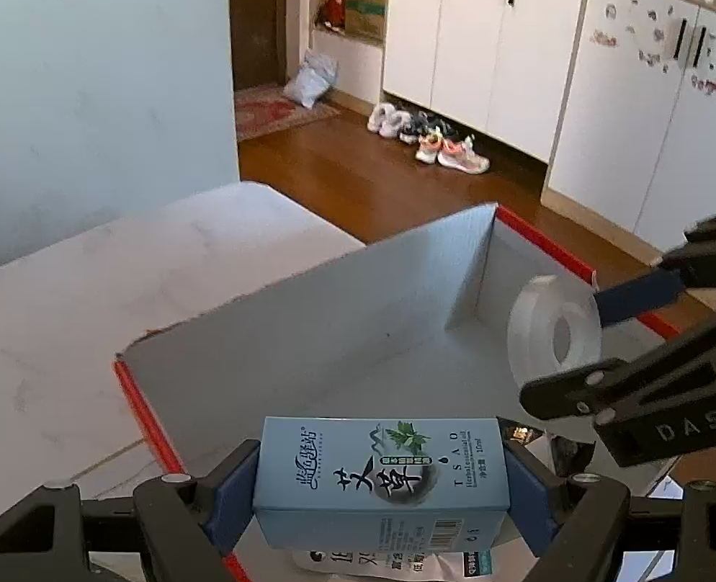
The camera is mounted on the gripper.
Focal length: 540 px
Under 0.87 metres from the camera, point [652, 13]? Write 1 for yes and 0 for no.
0
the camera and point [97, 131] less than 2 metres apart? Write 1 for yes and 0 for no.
1
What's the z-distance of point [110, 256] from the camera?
The camera is 0.50 metres from point [110, 256].
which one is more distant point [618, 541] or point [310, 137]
Point [310, 137], it's more distant.
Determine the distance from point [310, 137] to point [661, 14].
It's about 1.68 metres.
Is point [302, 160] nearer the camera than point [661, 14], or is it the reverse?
The closer one is point [661, 14].
